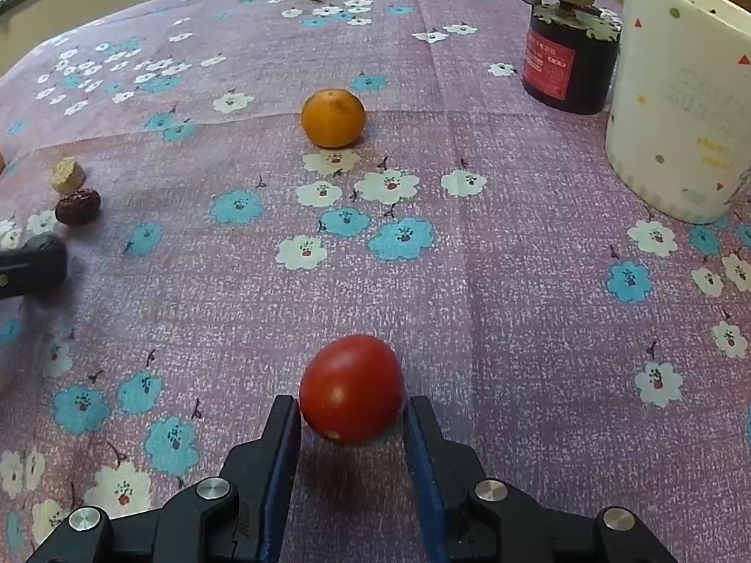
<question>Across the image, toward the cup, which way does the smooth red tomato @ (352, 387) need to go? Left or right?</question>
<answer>Right</answer>
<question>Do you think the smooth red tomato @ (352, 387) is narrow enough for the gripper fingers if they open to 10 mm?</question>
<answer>No</answer>
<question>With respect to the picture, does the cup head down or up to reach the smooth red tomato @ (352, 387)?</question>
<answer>Down</answer>
